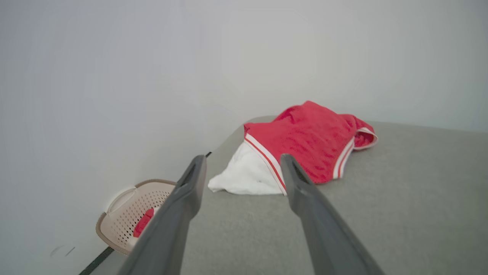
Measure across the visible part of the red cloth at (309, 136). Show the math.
Real size ≈ 14.4 cm
Endpoints: (298, 105), (326, 181)
Apparent size = √((326 − 298)² + (181 − 105)²) = 81 px
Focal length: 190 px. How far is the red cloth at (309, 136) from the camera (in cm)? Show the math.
Distance from the camera = focal length × real size / apparent size = 190 × 14.4 / 81 = 33.8 cm
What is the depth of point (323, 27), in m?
0.532
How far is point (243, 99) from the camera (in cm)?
77.1
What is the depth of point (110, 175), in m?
0.644
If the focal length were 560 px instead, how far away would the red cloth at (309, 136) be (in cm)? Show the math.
Distance from the camera = focal length × real size / apparent size = 560 × 14.4 / 81 = 99.6 cm
